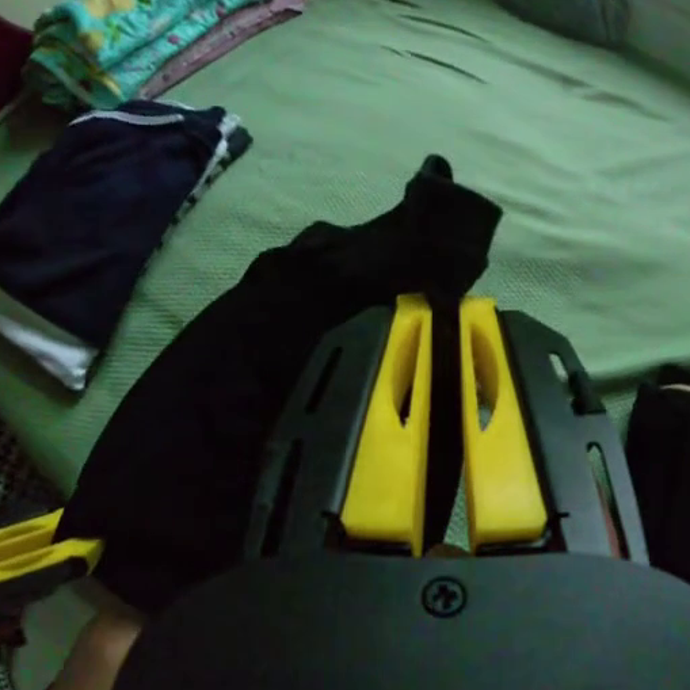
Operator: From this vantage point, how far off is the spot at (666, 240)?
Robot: around 42.1 cm
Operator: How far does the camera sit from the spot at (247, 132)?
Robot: around 50.8 cm
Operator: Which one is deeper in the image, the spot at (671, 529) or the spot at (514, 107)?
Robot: the spot at (514, 107)
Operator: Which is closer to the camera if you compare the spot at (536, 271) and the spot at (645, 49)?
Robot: the spot at (536, 271)
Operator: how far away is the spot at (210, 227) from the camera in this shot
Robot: around 46.0 cm
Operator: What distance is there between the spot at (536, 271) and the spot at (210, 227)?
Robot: around 41.1 cm
